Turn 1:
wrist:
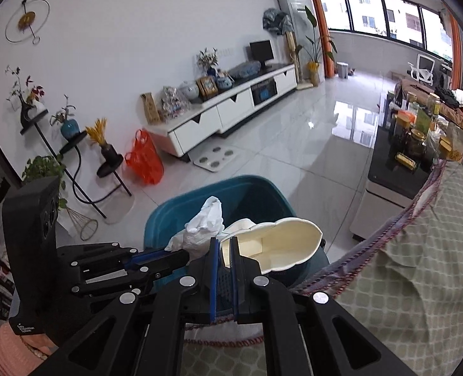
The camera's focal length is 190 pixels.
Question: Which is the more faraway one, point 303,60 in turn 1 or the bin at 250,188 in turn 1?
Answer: point 303,60 in turn 1

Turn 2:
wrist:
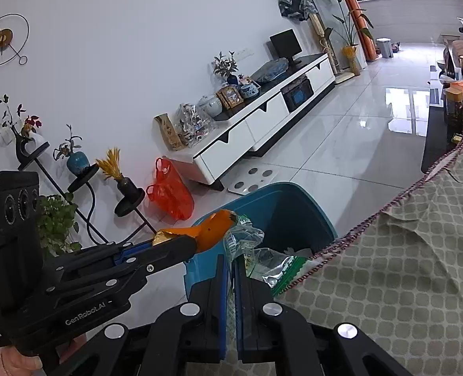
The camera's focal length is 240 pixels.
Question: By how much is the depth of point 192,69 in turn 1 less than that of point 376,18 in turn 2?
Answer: 121.9 cm

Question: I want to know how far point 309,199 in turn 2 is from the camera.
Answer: 32.1 cm

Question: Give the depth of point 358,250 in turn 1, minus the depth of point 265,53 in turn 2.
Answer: -203.3 cm

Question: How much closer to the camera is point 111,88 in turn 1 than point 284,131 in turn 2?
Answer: 88.9 cm

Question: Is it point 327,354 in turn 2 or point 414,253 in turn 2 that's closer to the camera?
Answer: point 327,354 in turn 2

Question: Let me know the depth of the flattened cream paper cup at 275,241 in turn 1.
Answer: 15.0 cm

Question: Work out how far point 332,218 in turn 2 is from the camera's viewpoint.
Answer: 109.5 cm

